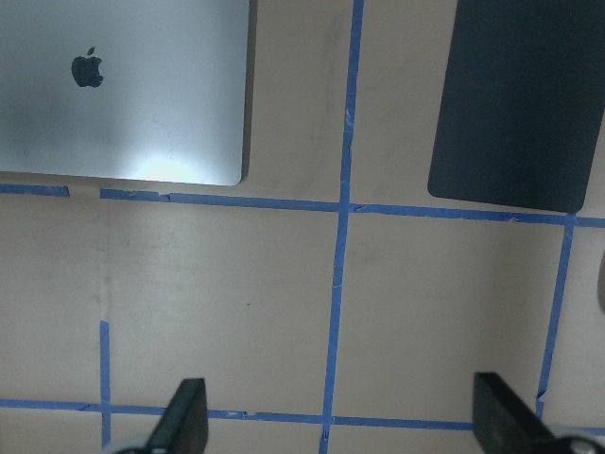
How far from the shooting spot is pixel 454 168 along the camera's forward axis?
446 millimetres

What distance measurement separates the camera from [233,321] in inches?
18.58

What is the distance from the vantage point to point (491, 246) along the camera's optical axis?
461mm

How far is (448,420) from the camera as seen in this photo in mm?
493

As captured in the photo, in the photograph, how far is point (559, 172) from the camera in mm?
447

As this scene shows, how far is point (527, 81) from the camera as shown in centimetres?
43.2

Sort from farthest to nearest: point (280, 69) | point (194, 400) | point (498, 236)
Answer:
point (498, 236)
point (280, 69)
point (194, 400)

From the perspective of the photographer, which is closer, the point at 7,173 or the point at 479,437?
the point at 479,437

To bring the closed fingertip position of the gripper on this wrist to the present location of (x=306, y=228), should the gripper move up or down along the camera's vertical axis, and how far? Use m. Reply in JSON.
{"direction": "up", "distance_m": 0.056}

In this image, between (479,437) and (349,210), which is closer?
(479,437)

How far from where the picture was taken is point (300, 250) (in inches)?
18.10

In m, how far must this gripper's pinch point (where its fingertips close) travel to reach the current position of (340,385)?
0.346

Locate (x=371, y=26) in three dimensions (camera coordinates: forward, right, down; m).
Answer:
(0.424, 0.064, -0.193)

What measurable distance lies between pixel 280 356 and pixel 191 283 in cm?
12.4

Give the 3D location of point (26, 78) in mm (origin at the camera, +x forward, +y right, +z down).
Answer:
(421, -268, -143)

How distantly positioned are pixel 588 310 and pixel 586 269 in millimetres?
47

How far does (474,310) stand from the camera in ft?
1.549

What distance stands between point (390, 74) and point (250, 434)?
415 mm

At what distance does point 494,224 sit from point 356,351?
198 millimetres

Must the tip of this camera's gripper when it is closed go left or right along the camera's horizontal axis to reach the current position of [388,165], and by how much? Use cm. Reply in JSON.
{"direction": "right", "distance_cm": 7.4}

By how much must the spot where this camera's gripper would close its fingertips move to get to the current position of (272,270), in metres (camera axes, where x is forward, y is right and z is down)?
(0.303, -0.045, -0.011)

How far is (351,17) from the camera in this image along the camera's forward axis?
42.2 cm

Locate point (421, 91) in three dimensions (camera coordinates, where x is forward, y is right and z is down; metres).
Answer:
(0.434, 0.115, -0.134)

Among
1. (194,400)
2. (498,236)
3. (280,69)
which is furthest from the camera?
(498,236)

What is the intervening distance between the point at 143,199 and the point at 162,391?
21.3 cm

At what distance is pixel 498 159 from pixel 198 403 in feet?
1.326
